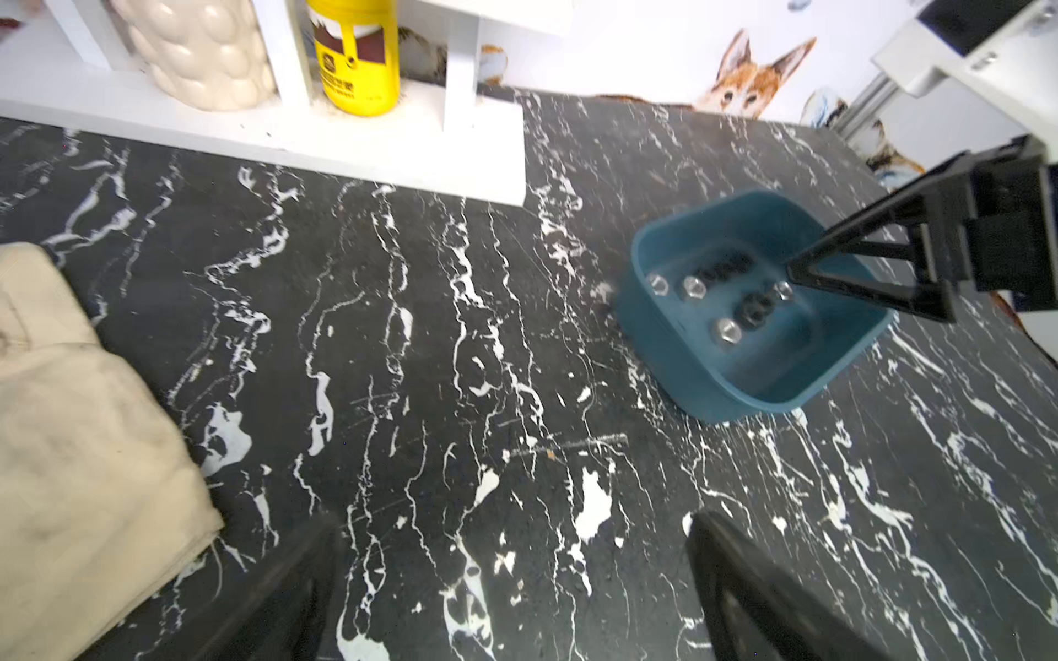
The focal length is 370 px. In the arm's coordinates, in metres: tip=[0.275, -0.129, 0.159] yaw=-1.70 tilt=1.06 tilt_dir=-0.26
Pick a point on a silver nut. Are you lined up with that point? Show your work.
Silver nut: pixel (696, 287)
Spot straight below the gripper: (458, 559)
Error right in the image ~ 0.211 m
Error up in the image ~ 0.214 m
Image right, in the arm's axes = (cos(yaw), sin(yaw)) = (cos(-1.70), sin(-1.70)) = (-0.129, -0.992)
Image up, in the arm's axes = (-sin(yaw), cos(yaw)) = (0.992, -0.129)
Move = error right * image right + error up * image up = 0.211 * (-0.129, -0.992) + 0.214 * (0.992, -0.129) = (0.185, -0.237) m
Goal = tip + move = (0.275, -0.129) + (0.185, -0.237) = (0.460, -0.366) m
Distance to move = sqrt(0.185**2 + (-0.237)**2) = 0.301 m
Lined up (within 0.02 m)? 0.301 >= 0.02, so no
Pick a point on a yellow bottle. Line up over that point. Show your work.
Yellow bottle: pixel (354, 26)
Spot straight below the gripper: (458, 559)
Error right in the image ~ -0.125 m
Error up in the image ~ 0.350 m
Image right, in the arm's axes = (cos(yaw), sin(yaw)) = (cos(-1.70), sin(-1.70)) = (-0.129, -0.992)
Image up, in the arm's axes = (-sin(yaw), cos(yaw)) = (0.992, -0.129)
Move = error right * image right + error up * image up = -0.125 * (-0.129, -0.992) + 0.350 * (0.992, -0.129) = (0.363, 0.079) m
Goal = tip + move = (0.275, -0.129) + (0.363, 0.079) = (0.638, -0.050) m
Distance to move = sqrt(0.363**2 + 0.079**2) = 0.371 m
Lined up before the move (within 0.02 m)? 0.371 >= 0.02, so no
